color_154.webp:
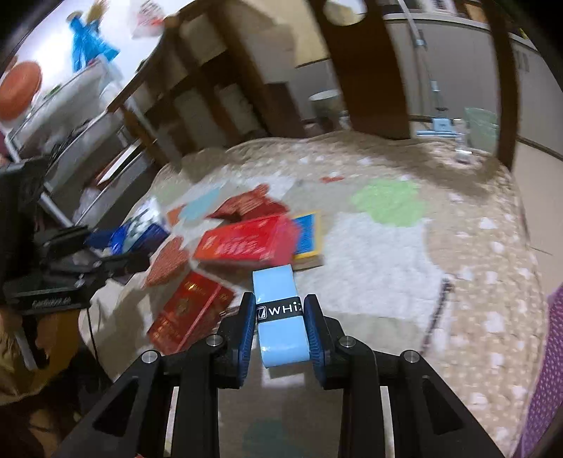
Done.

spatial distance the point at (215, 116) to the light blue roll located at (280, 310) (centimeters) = 37.1
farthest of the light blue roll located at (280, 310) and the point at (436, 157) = point at (436, 157)
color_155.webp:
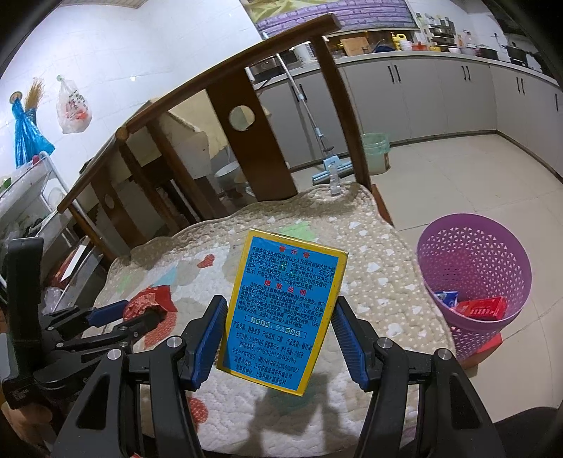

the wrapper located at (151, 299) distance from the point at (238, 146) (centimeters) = 32.8
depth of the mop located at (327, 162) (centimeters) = 130.9
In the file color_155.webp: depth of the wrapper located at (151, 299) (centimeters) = 18.2
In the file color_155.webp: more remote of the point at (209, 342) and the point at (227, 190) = point at (227, 190)
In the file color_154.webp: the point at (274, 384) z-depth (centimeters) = 13.1
